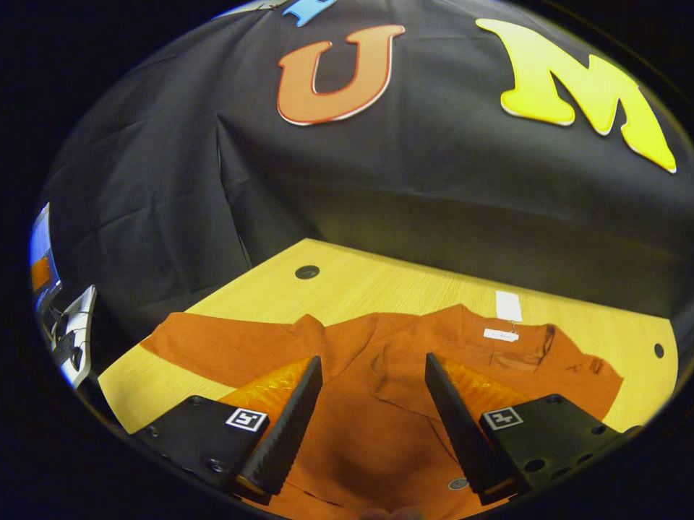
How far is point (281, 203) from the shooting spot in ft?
1.93

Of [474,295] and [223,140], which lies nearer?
[474,295]

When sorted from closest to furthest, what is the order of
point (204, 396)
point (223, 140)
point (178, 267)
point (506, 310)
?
1. point (204, 396)
2. point (506, 310)
3. point (223, 140)
4. point (178, 267)

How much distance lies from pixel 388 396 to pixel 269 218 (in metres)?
0.60

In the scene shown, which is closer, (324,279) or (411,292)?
(411,292)

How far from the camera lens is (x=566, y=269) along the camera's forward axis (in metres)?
0.28

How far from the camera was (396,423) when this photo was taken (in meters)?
0.18

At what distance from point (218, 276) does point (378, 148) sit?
2.041ft

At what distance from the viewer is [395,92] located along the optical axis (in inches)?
11.18

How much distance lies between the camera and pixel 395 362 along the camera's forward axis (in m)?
0.25

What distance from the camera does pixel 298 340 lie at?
31.5cm

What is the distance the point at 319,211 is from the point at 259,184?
21.1cm

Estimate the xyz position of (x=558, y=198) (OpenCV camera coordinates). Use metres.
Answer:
(0.318, -0.112, 0.230)

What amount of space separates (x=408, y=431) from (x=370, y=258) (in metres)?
0.43

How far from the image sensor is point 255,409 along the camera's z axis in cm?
8.0

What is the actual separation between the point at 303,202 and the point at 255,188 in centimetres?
17.9

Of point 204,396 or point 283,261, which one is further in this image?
point 283,261

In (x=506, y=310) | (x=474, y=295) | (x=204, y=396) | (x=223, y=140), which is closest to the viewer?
(x=204, y=396)

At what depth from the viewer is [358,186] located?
429mm

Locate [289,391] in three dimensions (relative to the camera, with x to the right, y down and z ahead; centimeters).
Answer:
(-3.2, 7.7, 10.1)

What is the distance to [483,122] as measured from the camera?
0.24 metres

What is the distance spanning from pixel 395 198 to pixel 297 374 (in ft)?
1.22

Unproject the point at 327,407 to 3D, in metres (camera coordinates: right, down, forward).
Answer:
(-0.027, 0.186, 0.209)
